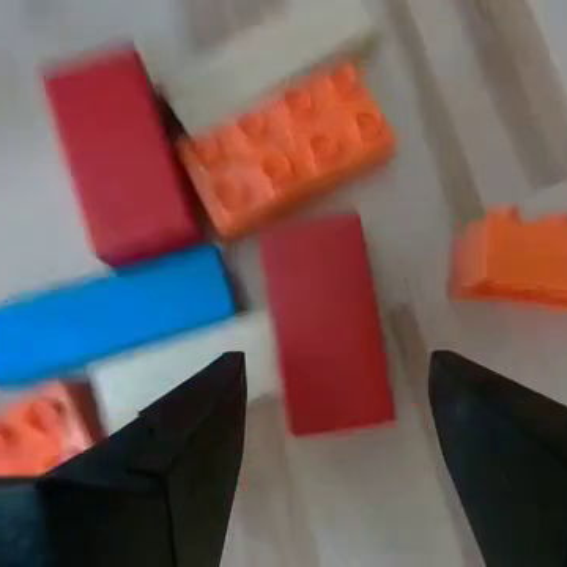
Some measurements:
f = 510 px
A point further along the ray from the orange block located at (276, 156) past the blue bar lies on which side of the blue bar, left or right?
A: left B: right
A

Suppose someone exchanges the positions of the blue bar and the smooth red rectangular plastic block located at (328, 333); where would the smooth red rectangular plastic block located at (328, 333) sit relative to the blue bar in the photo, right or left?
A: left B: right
A

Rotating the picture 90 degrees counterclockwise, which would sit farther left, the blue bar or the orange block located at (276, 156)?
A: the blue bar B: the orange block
B

